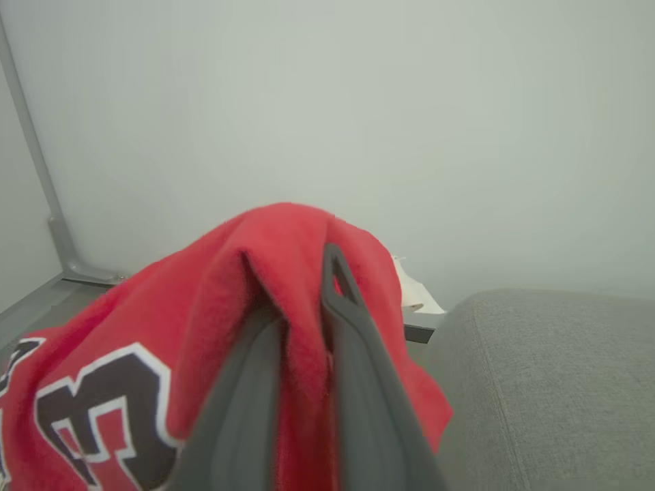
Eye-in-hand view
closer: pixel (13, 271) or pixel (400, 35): pixel (400, 35)
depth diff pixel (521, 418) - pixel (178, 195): -494 mm
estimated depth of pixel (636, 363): 322 mm
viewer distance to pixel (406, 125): 640 mm
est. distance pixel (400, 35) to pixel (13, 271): 996 mm
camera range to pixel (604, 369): 320 mm
